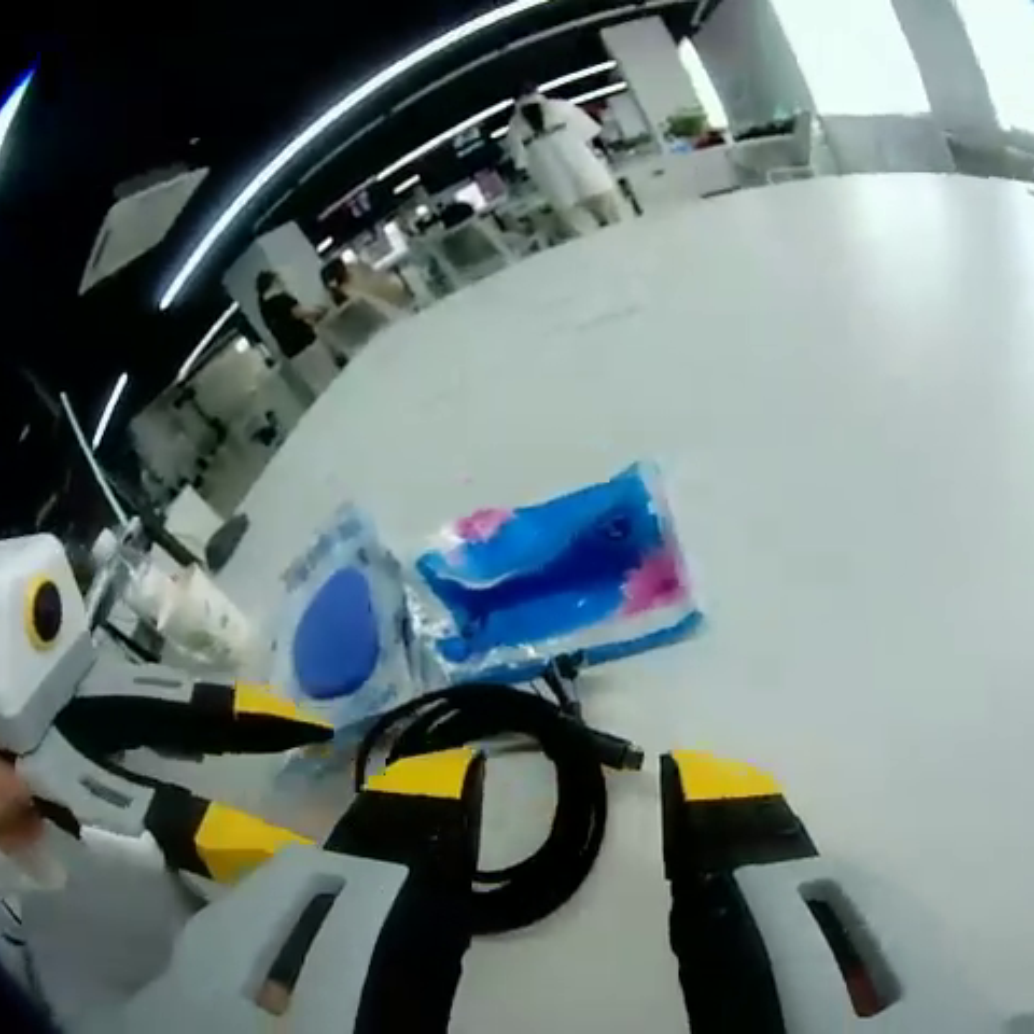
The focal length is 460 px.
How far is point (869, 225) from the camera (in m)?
0.384
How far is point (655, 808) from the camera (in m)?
0.139
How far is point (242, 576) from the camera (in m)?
0.458
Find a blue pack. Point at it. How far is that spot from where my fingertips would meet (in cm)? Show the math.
Where the fingertips would meet: pixel (600, 722), depth ≈ 12.8 cm
Blue pack: pixel (571, 571), depth ≈ 21.2 cm
Forward = object depth − fingertip depth = 21.2 − 12.8 = 8.4 cm
Right of the fingertips ≈ -0.7 cm
Down from the fingertips ≈ -3.9 cm
Straight-line distance = √(forward² + right² + down²) = √(8.4² + (-0.7)² + (-3.9)²) = 9.3 cm
